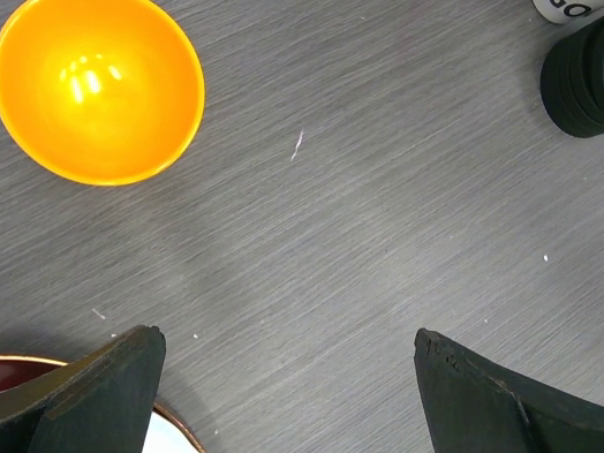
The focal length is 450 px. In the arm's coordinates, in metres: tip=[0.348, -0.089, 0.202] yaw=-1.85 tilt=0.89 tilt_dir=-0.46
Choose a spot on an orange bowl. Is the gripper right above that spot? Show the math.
Orange bowl: at (97, 80)
Spot straight below the gripper: (233, 301)
Error right in the picture ≈ -0.089 m
Error up in the picture ≈ 0.143 m
Picture right, in the arm's axes = (cos(yaw), sin(yaw)) = (cos(-1.85), sin(-1.85)) = (-0.276, -0.961)
Picture up, in the arm's axes = (-sin(yaw), cos(yaw)) = (0.961, -0.276)
Move = error right × picture right + error up × picture up = -0.089 × (-0.276, -0.961) + 0.143 × (0.961, -0.276) = (0.162, 0.046) m
Goal = tip + move = (0.348, -0.089) + (0.162, 0.046) = (0.510, -0.043) m
Distance to move = √(0.162² + 0.046²) = 0.168 m
Lined up (within 0.02 m)? 0.168 ≥ 0.02, so no
